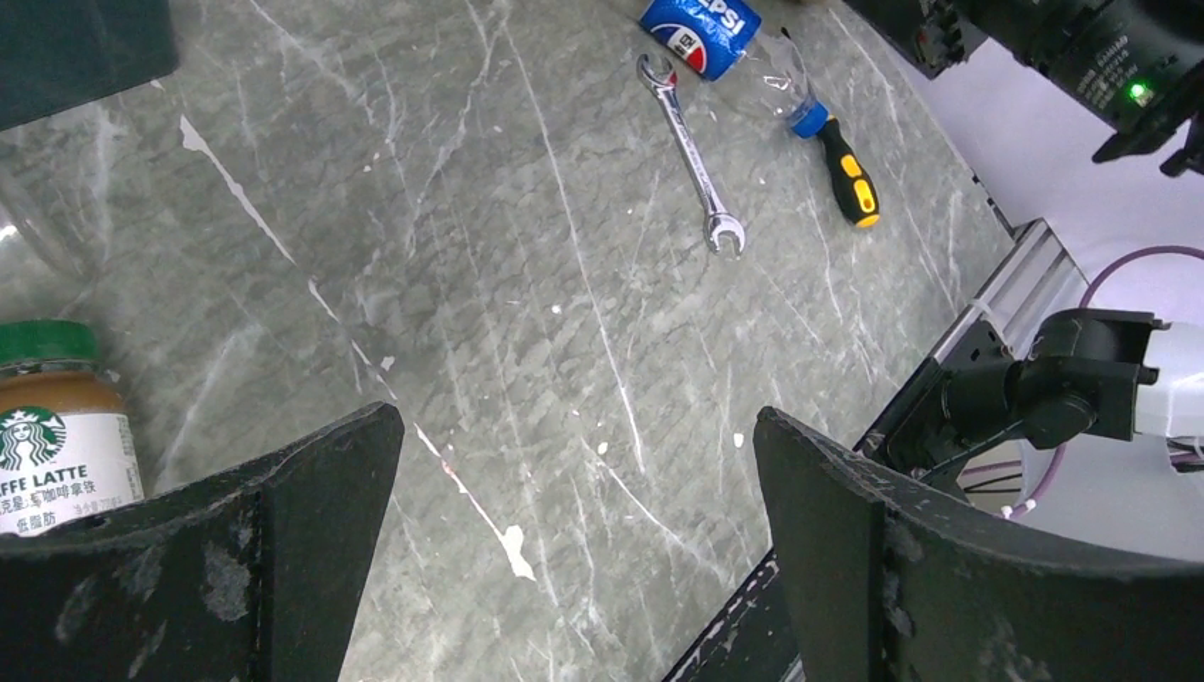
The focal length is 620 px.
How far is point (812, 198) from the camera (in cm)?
52.9
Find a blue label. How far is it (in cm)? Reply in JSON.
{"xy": [704, 29], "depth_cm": 46.0}
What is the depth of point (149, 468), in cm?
29.5
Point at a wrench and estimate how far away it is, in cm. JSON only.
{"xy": [658, 78], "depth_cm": 48.5}
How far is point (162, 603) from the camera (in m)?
0.069
